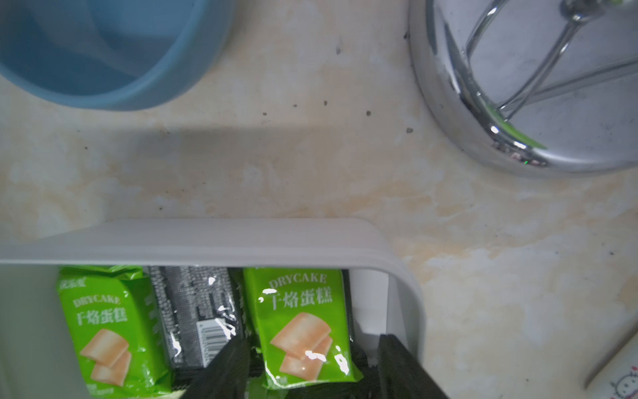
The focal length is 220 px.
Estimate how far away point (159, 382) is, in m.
0.121
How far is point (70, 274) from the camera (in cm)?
11.3
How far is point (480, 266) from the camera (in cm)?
12.8
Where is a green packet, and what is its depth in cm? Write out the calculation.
Location: (107, 297)
Endpoints: (72, 340), (159, 320)
Size in pixels = sqrt((159 - 72)^2 + (340 - 320)^2) = 89 px
Physical size ≈ 4.6 cm
Distance from the camera = focal length * physical size / size in pixels = 220 * 4.6 / 89 = 11.4 cm
